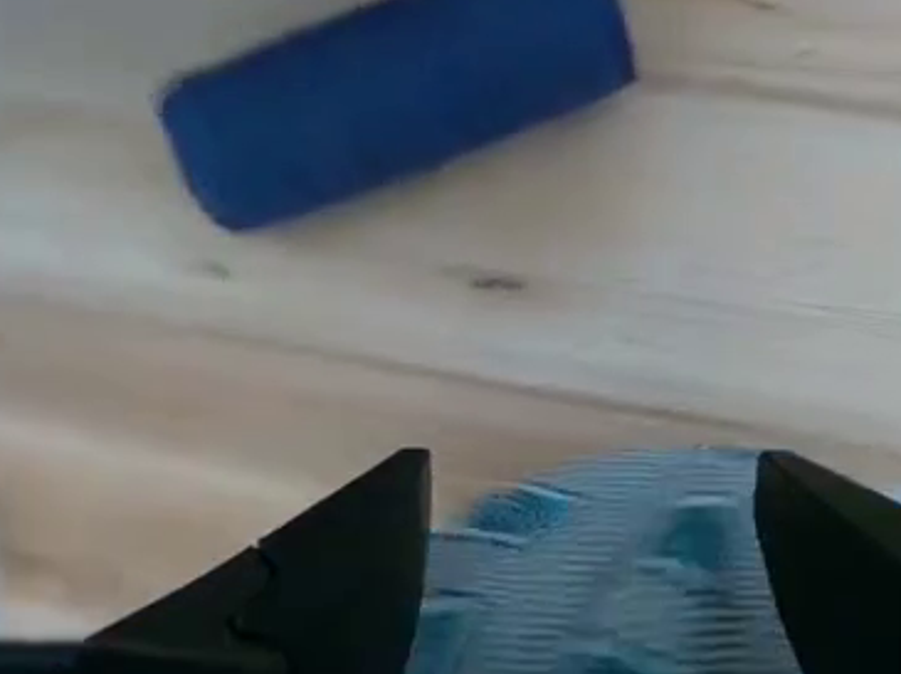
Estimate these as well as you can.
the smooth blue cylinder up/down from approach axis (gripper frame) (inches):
up by 1.9
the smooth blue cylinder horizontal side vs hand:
left
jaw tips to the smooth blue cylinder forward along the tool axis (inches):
3.6
